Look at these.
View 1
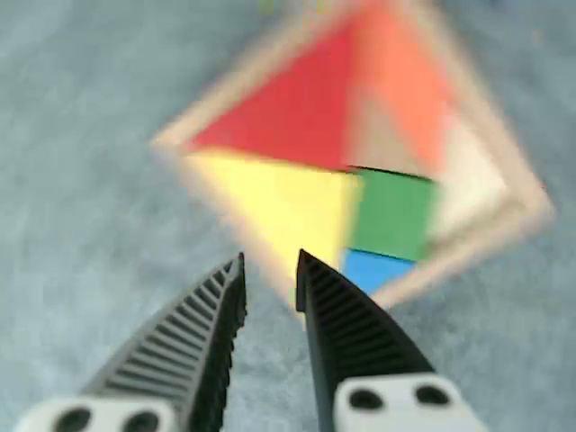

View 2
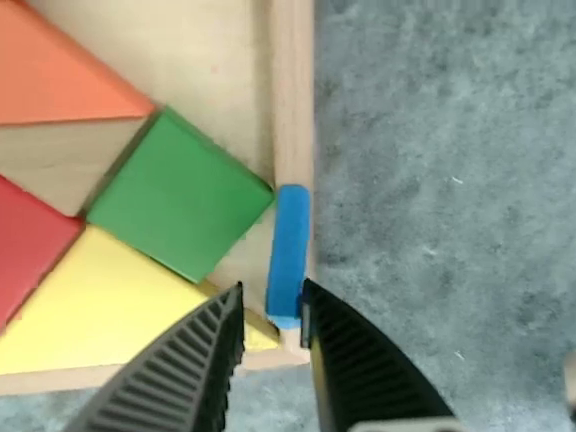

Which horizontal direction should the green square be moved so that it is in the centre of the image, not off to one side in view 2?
right

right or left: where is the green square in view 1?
right

